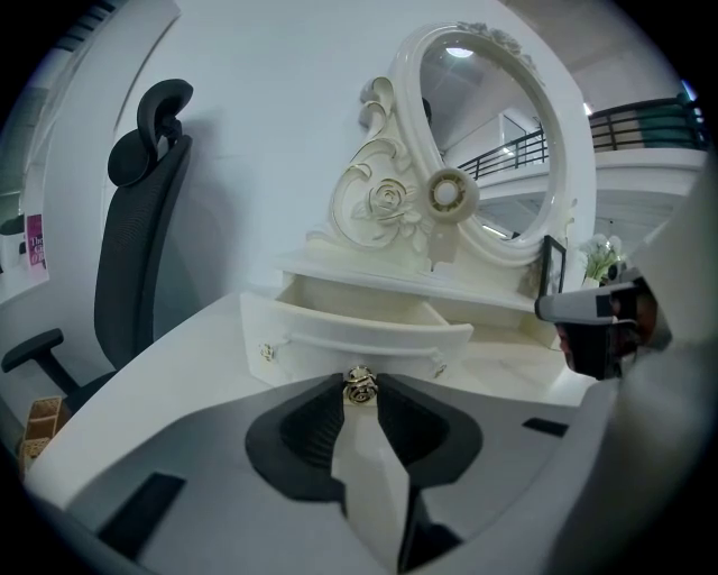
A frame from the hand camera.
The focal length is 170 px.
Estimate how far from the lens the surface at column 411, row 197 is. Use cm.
The camera is 25.2 centimetres from the surface at column 411, row 197.

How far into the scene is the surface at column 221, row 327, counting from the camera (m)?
It's roughly 0.184 metres from the lens.

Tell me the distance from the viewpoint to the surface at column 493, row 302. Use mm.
It's roughly 192 millimetres from the lens.

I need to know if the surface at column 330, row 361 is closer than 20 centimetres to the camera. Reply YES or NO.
YES

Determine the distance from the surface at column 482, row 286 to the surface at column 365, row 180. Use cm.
My estimate is 31.1 centimetres.

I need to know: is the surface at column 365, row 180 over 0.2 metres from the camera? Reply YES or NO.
YES

